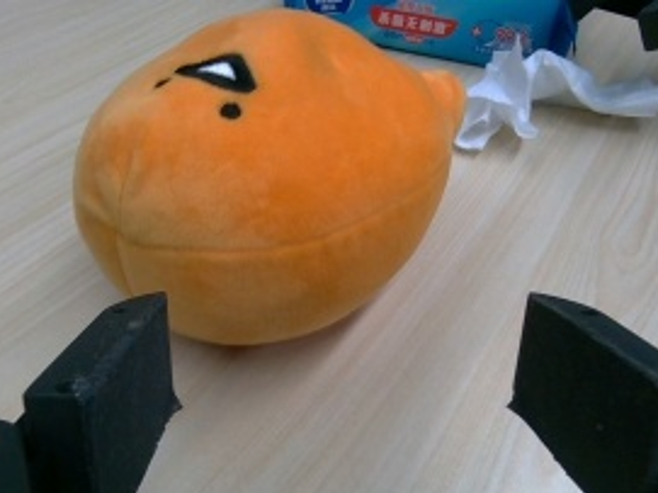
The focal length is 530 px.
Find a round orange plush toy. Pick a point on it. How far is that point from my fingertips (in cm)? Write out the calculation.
Where the fingertips would meet: pixel (343, 326), depth ≈ 11.4 cm
Round orange plush toy: pixel (265, 156), depth ≈ 14.5 cm
Forward = object depth − fingertip depth = 14.5 − 11.4 = 3.1 cm
Right of the fingertips ≈ -1.9 cm
Down from the fingertips ≈ -4.5 cm
Total distance = √(forward² + right² + down²) = √(3.1² + (-1.9)² + (-4.5)²) = 5.8 cm
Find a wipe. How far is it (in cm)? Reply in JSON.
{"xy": [540, 78], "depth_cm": 31.7}
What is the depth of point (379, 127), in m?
0.163
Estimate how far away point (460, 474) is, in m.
0.186
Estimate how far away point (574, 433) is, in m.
0.084
